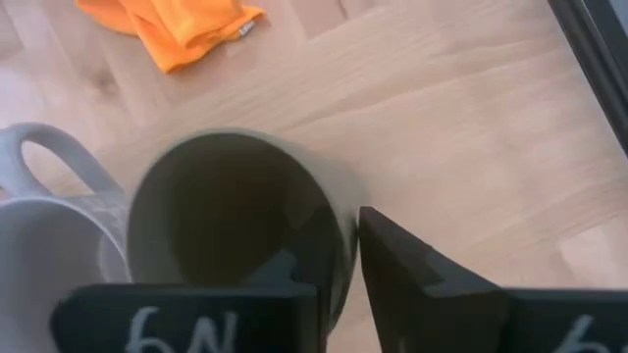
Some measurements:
(1) Would the gripper still be short of the mug at (x=49, y=230) after advancing 10cm in the direction it points?
Solution: Nope
(2) Determine the left-right offset of the mug at (x=49, y=230) from the fingertips. Answer in cm. Tell me briefly.
Solution: 16.6cm left, approximately.
(3) For pointing straight at the mug at (x=49, y=230), is the needed shift up or down in the camera frame? Answer in a sentence.
Solution: Camera frame says down.
